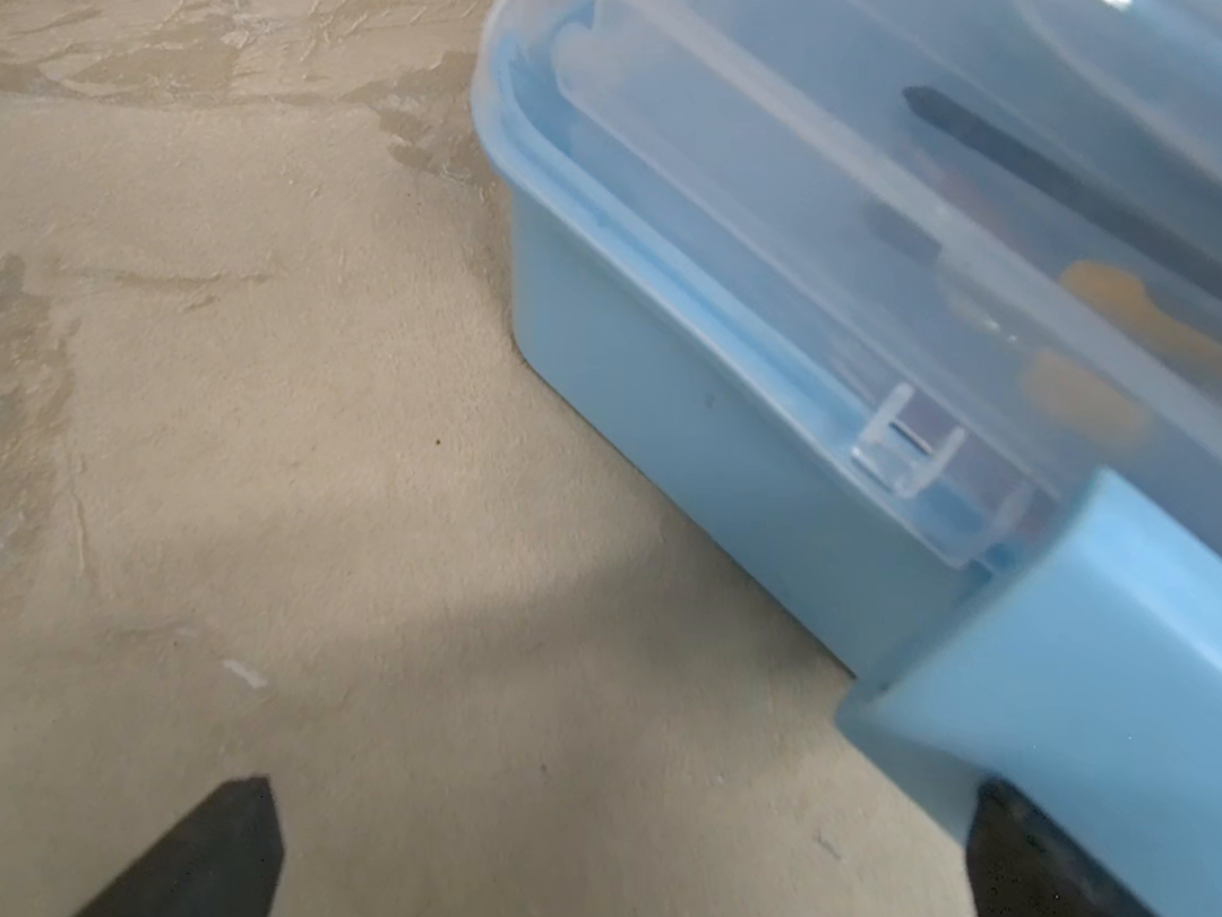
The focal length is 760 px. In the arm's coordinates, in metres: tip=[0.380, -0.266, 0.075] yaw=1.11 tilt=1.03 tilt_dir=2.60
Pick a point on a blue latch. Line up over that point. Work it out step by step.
Blue latch: at (1221, 770)
Where the gripper would land: (570, 858)
Gap right in the picture ≈ 0.059 m
Gap up in the picture ≈ 0.003 m
Picture right, in the arm's axes = (cos(yaw), sin(yaw)) = (cos(1.11), sin(1.11)) = (0.445, 0.896)
Picture up, in the arm's axes = (-sin(yaw), cos(yaw)) = (-0.896, 0.445)
Move = gap right · picture right + gap up · picture up = 0.059 · (0.445, 0.896) + 0.003 · (-0.896, 0.445) = (0.024, 0.054) m
Goal = tip + move = (0.380, -0.266) + (0.024, 0.054) = (0.404, -0.212) m
Distance to move = √(0.024² + 0.054²) = 0.059 m
Lined up before moving (within 0.02 m)? 0.059 ≥ 0.02, so no
